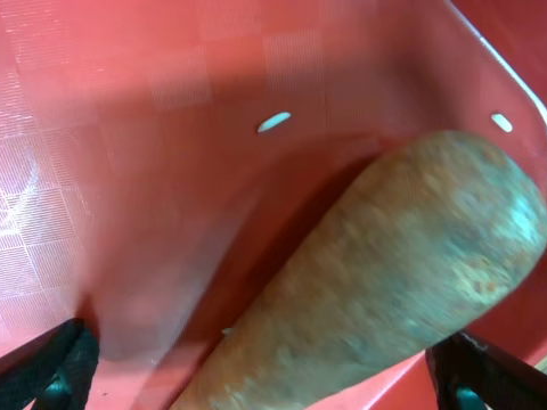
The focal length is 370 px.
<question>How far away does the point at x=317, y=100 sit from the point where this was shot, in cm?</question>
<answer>About 8.4 cm.</answer>
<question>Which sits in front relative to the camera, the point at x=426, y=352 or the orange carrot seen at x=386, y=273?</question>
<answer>It's the orange carrot seen at x=386, y=273.</answer>
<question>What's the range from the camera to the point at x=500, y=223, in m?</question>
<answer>The camera is 0.067 m from the point at x=500, y=223.</answer>
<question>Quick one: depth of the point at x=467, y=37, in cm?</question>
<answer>About 8.4 cm from the camera.</answer>
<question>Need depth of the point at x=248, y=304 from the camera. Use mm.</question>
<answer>Its depth is about 101 mm.</answer>
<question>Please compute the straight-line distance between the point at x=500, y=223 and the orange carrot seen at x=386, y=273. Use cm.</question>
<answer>roughly 2.2 cm</answer>
